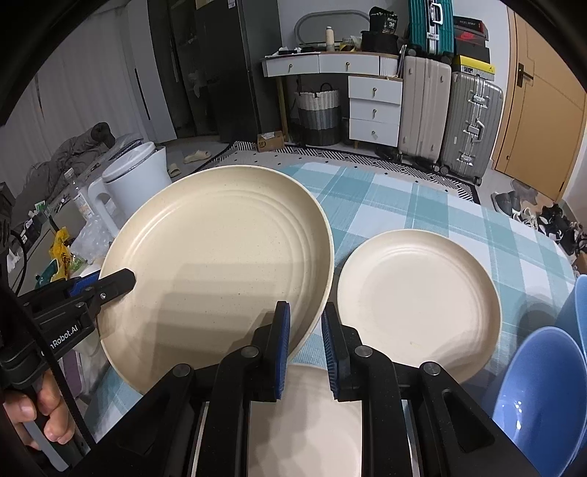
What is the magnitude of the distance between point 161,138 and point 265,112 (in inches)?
76.58

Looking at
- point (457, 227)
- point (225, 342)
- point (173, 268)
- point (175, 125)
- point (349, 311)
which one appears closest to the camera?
point (225, 342)

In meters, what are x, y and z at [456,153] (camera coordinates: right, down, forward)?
(1.094, -0.710, 1.255)

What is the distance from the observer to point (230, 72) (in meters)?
1.466

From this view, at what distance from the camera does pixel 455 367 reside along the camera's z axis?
17.6cm

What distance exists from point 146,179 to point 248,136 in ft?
6.236

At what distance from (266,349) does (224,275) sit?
0.094 meters

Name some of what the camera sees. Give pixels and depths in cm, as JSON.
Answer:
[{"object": "smaller cream plate", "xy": [418, 305], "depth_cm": 23.8}, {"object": "teal checked cloth", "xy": [422, 206], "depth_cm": 36.6}]

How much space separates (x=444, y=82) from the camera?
94.4 cm

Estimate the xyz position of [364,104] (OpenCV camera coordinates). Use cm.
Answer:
(43.8, -109.1, 137.5)

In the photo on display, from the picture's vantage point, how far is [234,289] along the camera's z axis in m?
0.150

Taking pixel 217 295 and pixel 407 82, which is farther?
pixel 407 82

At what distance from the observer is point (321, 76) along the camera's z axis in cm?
151.5

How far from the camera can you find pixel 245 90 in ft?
5.129

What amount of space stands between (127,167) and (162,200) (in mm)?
242

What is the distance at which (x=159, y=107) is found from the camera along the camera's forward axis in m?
2.099

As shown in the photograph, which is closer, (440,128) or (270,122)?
(440,128)

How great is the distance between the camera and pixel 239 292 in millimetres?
149
